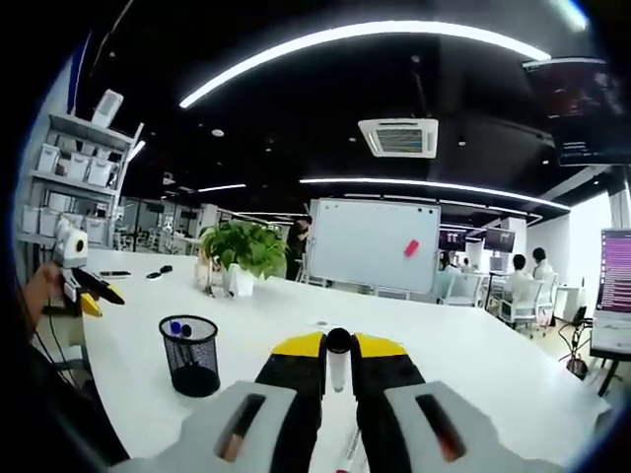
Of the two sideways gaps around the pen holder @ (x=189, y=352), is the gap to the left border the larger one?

no

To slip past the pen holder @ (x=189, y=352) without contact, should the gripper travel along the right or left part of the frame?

right

